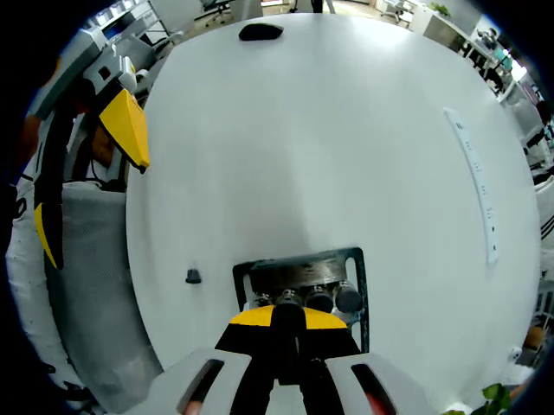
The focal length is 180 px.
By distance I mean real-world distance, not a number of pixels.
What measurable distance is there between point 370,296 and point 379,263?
0.038 metres

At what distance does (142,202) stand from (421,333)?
0.425m

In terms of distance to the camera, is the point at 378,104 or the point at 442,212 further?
the point at 378,104

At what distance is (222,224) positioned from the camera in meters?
0.191

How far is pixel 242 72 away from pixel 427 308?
1.442 feet

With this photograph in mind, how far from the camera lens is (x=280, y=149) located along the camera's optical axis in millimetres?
198

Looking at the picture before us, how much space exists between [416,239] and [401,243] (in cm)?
2.5

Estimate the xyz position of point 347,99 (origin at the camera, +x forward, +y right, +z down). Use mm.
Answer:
(203, 85, -166)

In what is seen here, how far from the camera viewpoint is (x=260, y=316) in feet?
0.273

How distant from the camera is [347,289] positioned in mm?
120

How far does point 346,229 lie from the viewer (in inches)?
7.20

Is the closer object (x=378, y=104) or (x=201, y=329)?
(x=201, y=329)

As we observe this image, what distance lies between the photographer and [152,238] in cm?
19.6

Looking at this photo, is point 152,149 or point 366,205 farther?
point 152,149

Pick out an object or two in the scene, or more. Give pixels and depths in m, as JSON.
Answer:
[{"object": "vials", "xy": [321, 299], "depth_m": 0.117}, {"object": "loose stopper", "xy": [193, 276], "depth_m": 0.177}]

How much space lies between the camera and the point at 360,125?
0.647ft

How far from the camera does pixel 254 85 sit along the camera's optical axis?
21.5 cm

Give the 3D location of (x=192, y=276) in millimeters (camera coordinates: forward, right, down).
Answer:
(176, -102, 61)
